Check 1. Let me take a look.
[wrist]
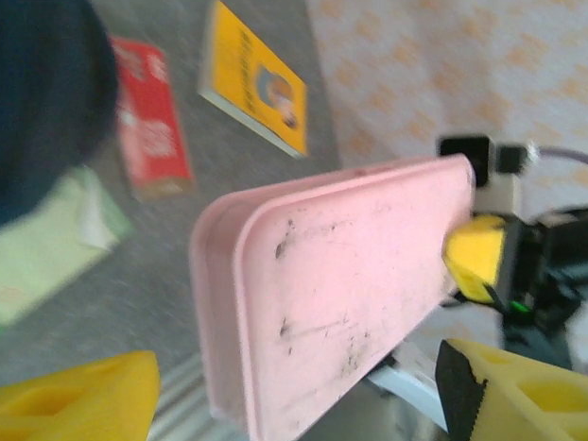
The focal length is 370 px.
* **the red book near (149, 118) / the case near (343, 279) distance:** 325 millimeters.
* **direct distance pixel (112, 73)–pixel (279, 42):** 401 millimeters.
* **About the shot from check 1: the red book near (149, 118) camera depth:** 385 millimeters.
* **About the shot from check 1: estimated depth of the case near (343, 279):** 138 millimeters.
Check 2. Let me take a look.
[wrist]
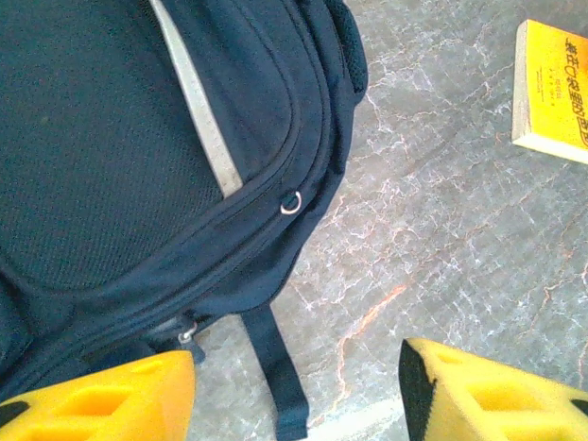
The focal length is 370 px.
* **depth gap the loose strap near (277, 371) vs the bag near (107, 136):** 94 millimeters.
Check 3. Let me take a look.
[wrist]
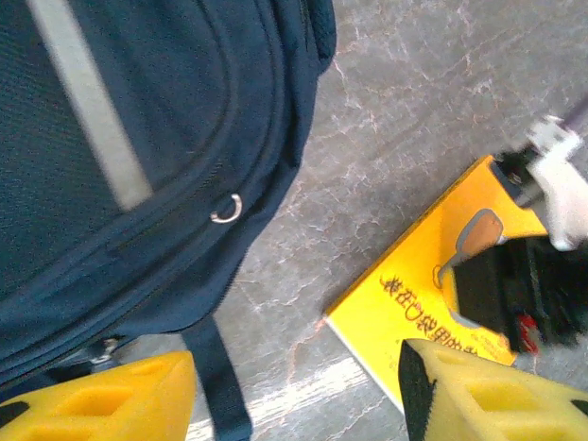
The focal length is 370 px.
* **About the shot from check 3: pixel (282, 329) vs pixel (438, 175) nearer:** Pixel (282, 329).
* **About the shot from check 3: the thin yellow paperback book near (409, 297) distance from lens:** 299 millimeters.
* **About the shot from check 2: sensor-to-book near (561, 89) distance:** 392 millimeters.
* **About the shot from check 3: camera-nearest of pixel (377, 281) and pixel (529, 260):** Pixel (529, 260).
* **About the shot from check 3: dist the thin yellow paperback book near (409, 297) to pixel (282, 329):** 106 millimeters.
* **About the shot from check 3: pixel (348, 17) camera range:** 314 millimeters.
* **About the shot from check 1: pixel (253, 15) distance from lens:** 575 millimeters.
